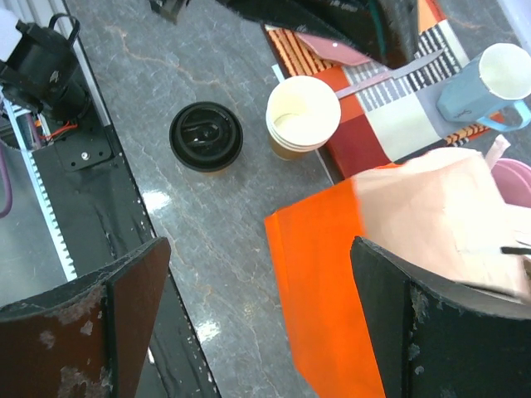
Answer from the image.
Query: How far ahead of your fingertips is the black lid at x=205, y=130, counting only the way the gripper faces? Reply in plain English.
Result: The black lid at x=205, y=130: 9.2 inches.
Query: What lateral offset separates the black lid at x=205, y=130 from the gripper's fingertips? Reply in plain English.
Result: Should be 2.6 inches to the left.
